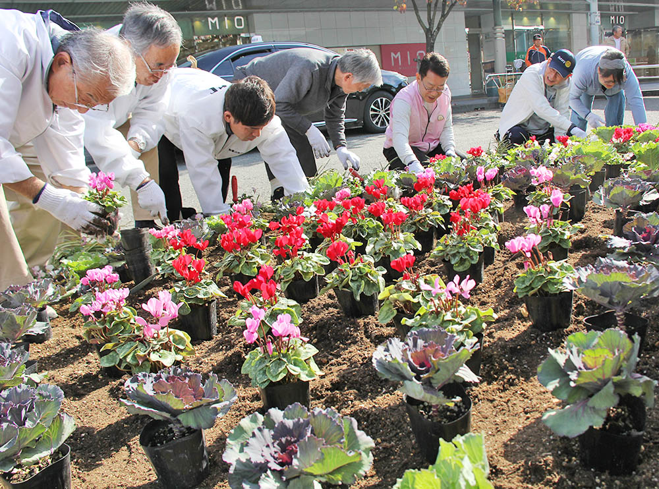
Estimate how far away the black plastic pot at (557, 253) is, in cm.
269.9
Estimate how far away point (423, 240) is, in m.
3.367
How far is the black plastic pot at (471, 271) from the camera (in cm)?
274.2
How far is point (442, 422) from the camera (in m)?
1.518
